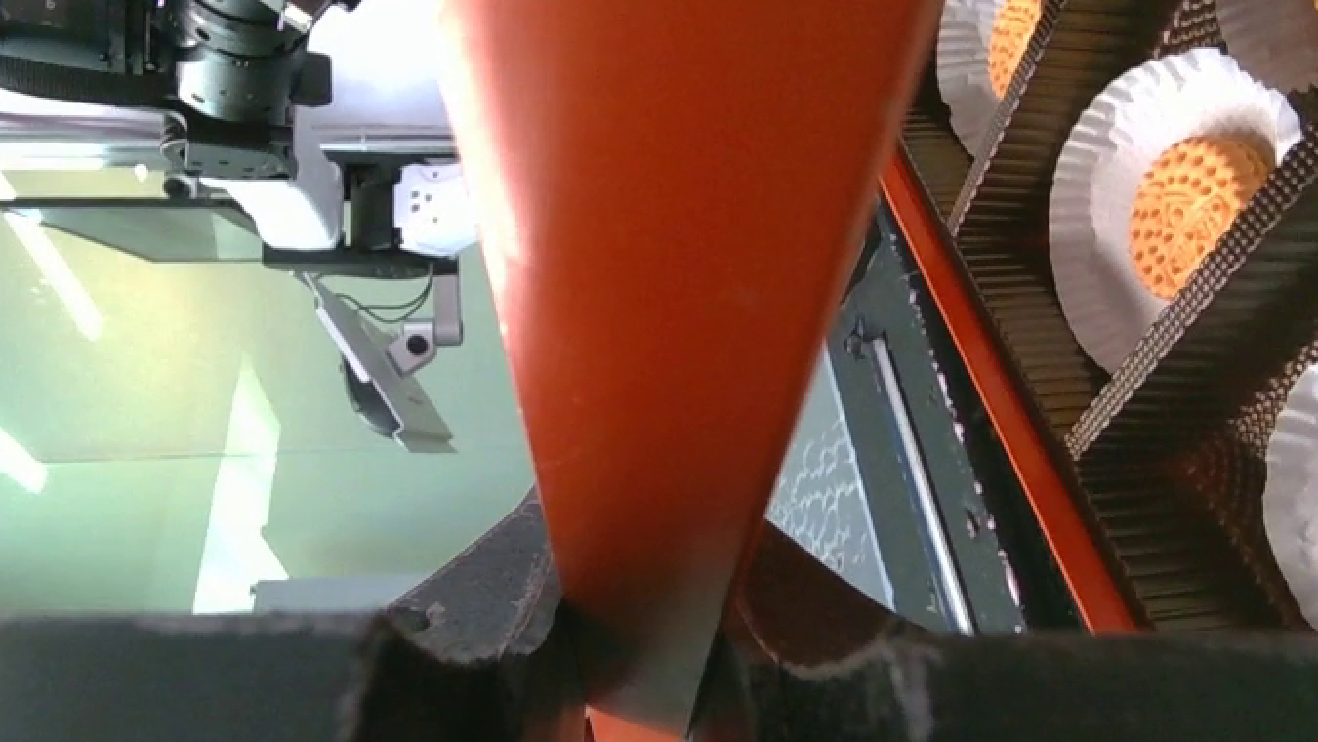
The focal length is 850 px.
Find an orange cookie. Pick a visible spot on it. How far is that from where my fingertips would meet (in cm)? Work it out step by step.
Where the fingertips would meet: pixel (638, 445), depth ≈ 14.9 cm
Orange cookie: pixel (1207, 174), depth ≈ 23.7 cm
Ahead = object depth − fingertip depth = 23.7 − 14.9 = 8.8 cm
Right of the fingertips ≈ 16.1 cm
Down from the fingertips ≈ -6.7 cm
Total distance = √(ahead² + right² + down²) = √(8.8² + 16.1² + (-6.7)²) = 19.5 cm
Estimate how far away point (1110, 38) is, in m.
0.28
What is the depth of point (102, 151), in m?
0.85
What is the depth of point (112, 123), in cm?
83.8
